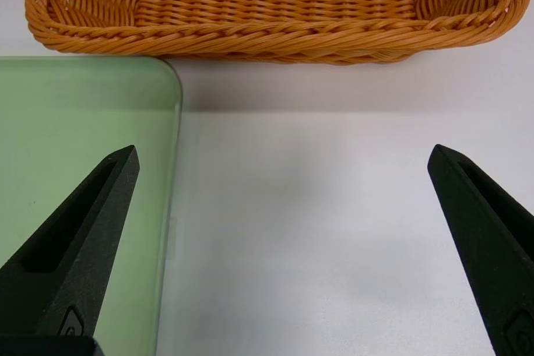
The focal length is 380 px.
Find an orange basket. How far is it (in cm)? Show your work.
Pixel: (275, 31)
Edge pixels: (25, 13), (524, 13)
Apparent size = 524 - 25 = 499 px
True size ≈ 28.8 cm
Depth = focal length × true size / apparent size = 380 × 28.8 / 499 = 21.9 cm
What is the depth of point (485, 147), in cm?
27.0
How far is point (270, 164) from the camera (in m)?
0.287
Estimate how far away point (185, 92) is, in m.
0.308
